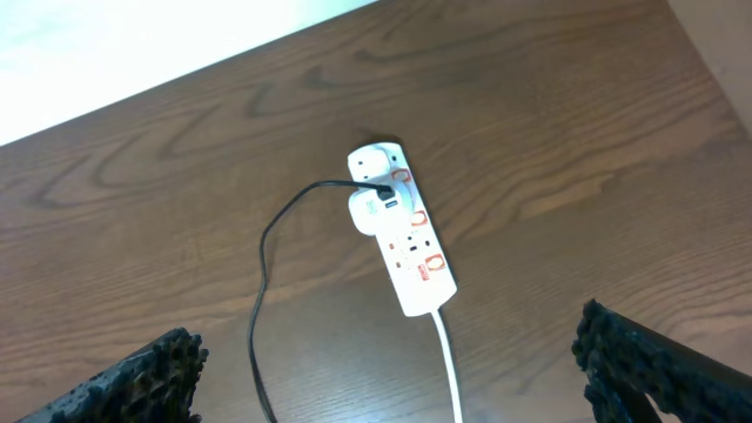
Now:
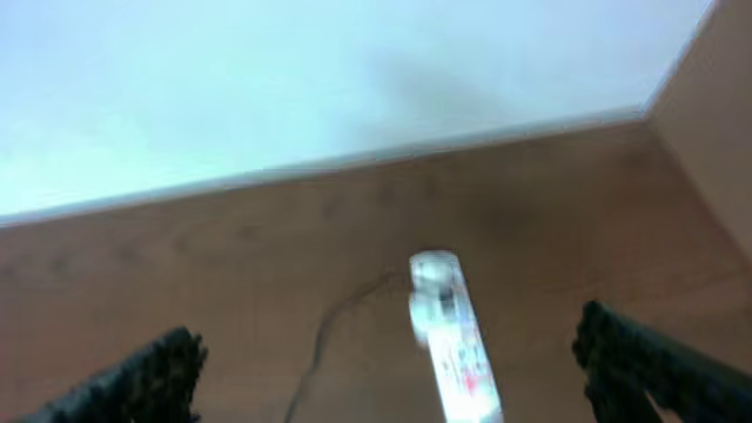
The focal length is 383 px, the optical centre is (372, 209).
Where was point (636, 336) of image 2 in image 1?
on the gripper
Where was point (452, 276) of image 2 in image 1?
[395, 170]
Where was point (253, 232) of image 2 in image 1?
[172, 158]
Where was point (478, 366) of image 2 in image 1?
[432, 260]
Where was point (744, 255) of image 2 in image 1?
[715, 83]
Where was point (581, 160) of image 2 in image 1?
out of view
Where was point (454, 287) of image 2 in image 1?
[396, 182]
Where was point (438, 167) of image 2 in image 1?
[368, 39]
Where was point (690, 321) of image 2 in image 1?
[651, 169]
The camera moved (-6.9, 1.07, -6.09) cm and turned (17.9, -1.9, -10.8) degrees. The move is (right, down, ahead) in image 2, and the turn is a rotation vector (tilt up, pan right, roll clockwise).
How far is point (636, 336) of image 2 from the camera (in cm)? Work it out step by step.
Same point in image 1: it moves with the camera, so can't triangulate
Depth ≈ 7.3 cm
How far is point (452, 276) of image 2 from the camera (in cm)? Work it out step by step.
Same point in image 1: (395, 170)
Lens distortion: small
Corrected for the turn = (395, 170) rotated by (-17.9, 1.9, 10.8) degrees = (404, 297)
Parallax in x = 404 - 452 = -48 px
Pixels from centre = 404 - 372 = 32 px
Depth = (focal length · move right - pixels from centre · move ahead) / parallax = (383 · (-6.9) - 32 · (-6.09)) / (-48) = (-2642.7 - (-194.88)) / (-48) = -2447.82 / (-48) = 51.0 cm
